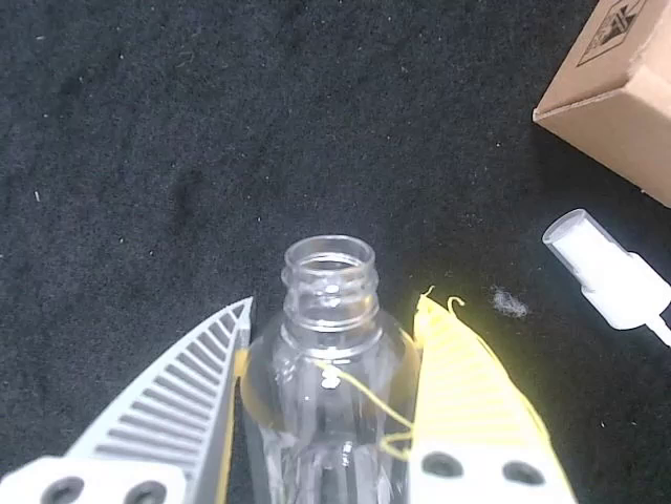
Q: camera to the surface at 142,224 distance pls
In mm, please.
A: 173 mm
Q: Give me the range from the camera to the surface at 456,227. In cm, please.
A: 17.5 cm
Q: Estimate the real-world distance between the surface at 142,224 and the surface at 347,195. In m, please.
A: 0.075 m
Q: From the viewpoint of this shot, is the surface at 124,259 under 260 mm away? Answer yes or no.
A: yes
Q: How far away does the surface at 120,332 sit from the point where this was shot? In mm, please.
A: 176 mm
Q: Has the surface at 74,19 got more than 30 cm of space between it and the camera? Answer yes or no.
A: no
